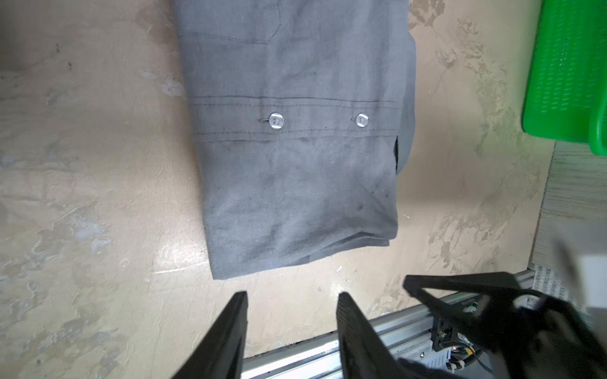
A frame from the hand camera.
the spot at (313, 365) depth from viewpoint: 27.7 cm.
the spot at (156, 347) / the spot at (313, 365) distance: 19.2 cm.
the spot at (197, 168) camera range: 18.8 cm.
